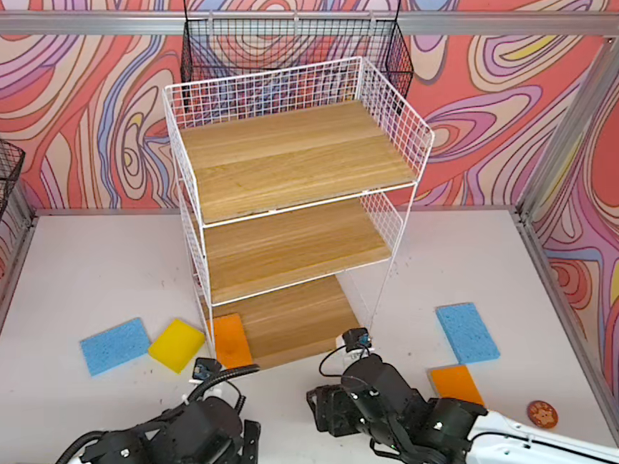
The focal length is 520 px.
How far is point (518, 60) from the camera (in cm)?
101.5
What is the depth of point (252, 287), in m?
0.79
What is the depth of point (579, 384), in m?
0.97
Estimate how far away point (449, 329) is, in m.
1.02
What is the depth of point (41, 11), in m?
0.92
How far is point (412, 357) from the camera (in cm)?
99.6
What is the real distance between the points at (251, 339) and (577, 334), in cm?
67.9
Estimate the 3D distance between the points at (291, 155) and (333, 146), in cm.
6.3
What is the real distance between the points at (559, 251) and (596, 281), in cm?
15.4
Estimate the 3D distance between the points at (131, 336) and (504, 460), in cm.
67.6
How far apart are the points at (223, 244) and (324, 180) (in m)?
0.22
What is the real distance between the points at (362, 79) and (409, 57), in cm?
28.6
